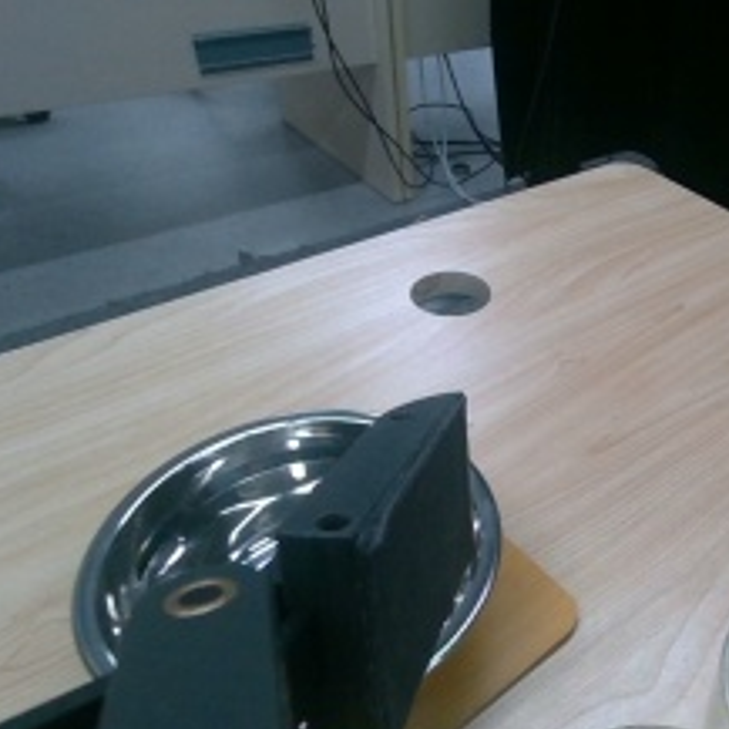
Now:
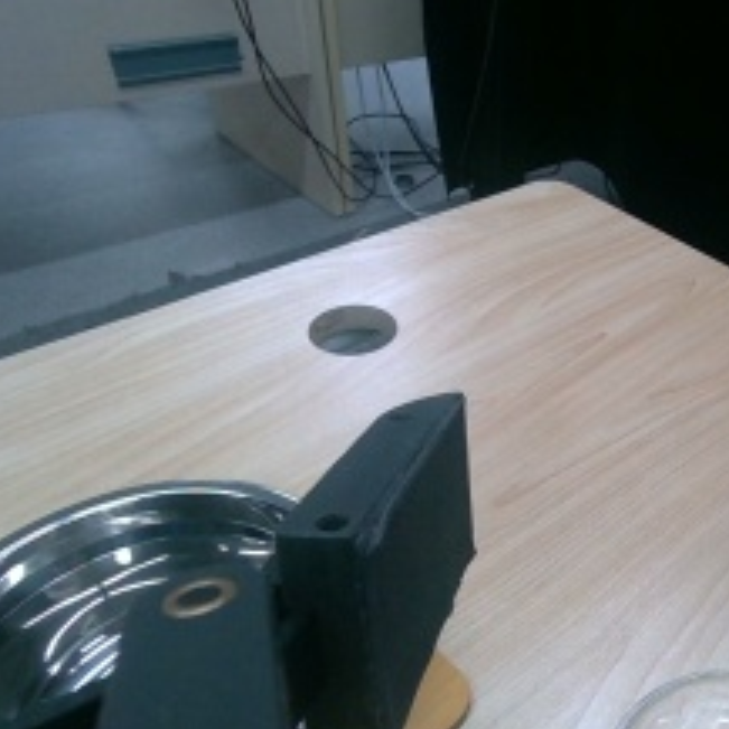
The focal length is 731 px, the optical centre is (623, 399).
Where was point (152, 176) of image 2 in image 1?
[222, 160]
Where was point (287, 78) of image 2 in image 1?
[355, 68]
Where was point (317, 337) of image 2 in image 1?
[417, 299]
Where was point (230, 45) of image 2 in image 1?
[302, 34]
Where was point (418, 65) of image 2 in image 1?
[482, 55]
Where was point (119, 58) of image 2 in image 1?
[202, 46]
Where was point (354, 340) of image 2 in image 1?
[451, 304]
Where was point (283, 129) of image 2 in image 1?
[348, 117]
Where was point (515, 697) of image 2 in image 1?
[616, 617]
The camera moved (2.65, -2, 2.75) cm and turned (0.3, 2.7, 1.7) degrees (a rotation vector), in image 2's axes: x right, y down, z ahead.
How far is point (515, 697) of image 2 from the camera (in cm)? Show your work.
Same point in image 1: (616, 617)
Lens distortion: small
With the camera's turn undone = (616, 617) rotated by (-0.3, -2.7, -1.7) degrees = (588, 622)
Disparity in y = 622 − 697 = -75 px
Pixels from centre = 622 − 399 = 223 px
Depth = (focal length × move down − pixels from centre × move ahead) / disparity = (731 × (-2) − 223 × 2.75) / (-75) = (-1462 − 613.25) / (-75) = -2075.25 / (-75) = 27.7 cm
